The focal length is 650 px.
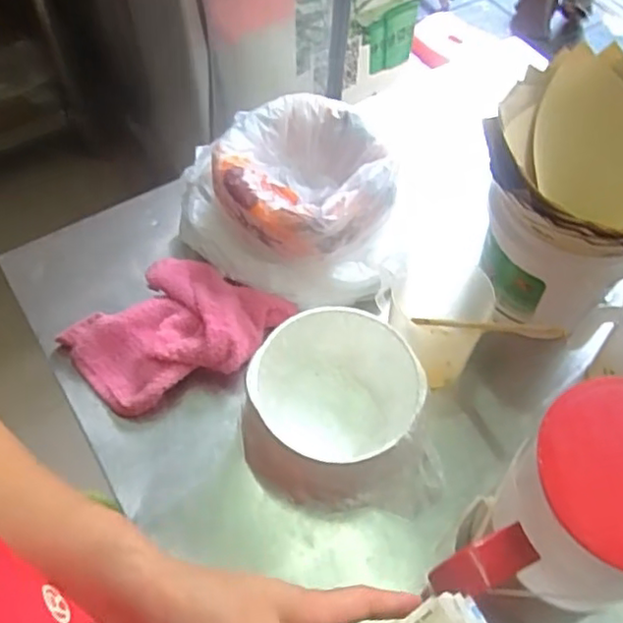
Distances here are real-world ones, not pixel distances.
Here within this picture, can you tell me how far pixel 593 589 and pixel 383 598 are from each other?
0.476ft

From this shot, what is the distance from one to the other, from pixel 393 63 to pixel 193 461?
1.220 metres

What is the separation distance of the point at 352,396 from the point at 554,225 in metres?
0.266

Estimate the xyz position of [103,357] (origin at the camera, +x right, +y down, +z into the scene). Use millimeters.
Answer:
(-207, 45, 671)

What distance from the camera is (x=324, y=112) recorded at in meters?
0.733

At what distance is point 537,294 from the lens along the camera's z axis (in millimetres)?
625

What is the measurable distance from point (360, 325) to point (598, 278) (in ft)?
0.735

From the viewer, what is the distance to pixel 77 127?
1774mm

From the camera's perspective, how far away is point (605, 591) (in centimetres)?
40.8

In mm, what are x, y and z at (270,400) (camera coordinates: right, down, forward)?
(-36, 80, 598)

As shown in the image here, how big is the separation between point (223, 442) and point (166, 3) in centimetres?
100.9

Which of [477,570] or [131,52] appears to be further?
[131,52]

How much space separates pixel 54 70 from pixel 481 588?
173.0 cm

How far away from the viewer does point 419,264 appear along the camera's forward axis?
55.57 inches

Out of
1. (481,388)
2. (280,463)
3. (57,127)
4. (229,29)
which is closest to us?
(280,463)

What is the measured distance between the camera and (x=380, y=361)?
637mm

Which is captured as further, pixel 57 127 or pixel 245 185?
pixel 57 127

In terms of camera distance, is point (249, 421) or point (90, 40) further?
point (90, 40)

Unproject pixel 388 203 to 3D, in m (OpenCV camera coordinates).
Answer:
(0.083, -0.116, 0.691)

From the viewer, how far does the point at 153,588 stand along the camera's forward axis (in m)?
0.316

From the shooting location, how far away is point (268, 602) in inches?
12.64

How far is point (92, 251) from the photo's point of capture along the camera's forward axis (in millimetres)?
777

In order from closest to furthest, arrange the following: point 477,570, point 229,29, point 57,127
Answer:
point 477,570 → point 229,29 → point 57,127
